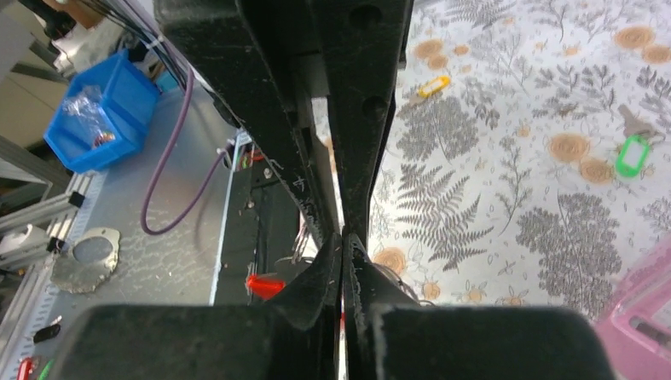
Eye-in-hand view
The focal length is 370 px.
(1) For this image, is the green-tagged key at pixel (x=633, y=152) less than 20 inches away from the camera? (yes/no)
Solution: yes
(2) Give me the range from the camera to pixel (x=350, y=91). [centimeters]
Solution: 10.9 centimeters
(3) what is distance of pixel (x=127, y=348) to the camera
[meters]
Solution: 0.032 meters
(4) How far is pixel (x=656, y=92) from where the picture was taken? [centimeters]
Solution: 39.3 centimeters
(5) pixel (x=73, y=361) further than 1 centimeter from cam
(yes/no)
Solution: yes
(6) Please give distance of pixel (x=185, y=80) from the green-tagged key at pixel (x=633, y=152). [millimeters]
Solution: 830 millimeters
